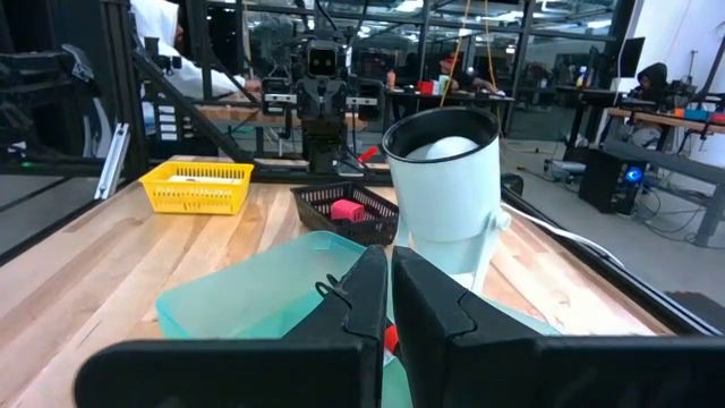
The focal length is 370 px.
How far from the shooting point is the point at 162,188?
552mm

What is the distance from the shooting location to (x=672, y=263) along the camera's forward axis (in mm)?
2315

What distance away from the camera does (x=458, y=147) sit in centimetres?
33.8

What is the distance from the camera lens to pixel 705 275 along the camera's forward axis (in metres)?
2.199

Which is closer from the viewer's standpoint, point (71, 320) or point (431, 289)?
point (431, 289)

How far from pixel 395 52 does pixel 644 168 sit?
2.651 meters

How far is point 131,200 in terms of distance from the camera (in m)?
0.624

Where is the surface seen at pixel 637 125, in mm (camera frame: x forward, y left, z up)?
(3434, -2607, 720)

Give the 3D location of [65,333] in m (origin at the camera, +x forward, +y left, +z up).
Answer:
(0.326, 0.262, -0.117)

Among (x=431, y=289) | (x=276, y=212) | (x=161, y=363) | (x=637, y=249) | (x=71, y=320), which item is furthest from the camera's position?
(x=637, y=249)

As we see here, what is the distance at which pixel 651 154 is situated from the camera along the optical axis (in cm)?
303.4

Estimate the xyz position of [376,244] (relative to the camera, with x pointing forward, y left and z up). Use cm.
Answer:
(50.1, -2.4, -5.7)

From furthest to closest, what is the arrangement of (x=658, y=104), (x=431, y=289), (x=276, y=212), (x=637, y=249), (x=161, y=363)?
(x=658, y=104)
(x=637, y=249)
(x=276, y=212)
(x=431, y=289)
(x=161, y=363)

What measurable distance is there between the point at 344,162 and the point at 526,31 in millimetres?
4485

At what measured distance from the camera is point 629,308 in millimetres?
419

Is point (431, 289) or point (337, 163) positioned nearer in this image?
point (431, 289)

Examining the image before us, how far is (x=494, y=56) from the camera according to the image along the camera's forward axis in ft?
14.374

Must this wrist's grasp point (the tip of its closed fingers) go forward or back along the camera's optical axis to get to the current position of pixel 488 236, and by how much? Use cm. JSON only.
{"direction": "forward", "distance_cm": 25.5}

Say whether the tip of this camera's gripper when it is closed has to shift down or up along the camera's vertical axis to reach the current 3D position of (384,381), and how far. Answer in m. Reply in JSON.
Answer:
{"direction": "down", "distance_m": 0.128}

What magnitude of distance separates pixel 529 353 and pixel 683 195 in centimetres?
376.7

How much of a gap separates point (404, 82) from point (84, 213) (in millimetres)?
4092

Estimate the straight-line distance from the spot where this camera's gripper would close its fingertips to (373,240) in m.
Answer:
0.388

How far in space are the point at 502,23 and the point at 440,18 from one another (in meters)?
0.764

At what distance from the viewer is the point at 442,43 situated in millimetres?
4239

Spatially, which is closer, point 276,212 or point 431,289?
point 431,289

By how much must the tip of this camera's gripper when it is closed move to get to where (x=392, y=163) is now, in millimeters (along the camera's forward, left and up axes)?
(231, -20, 54)

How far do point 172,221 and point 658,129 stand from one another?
167.63 inches
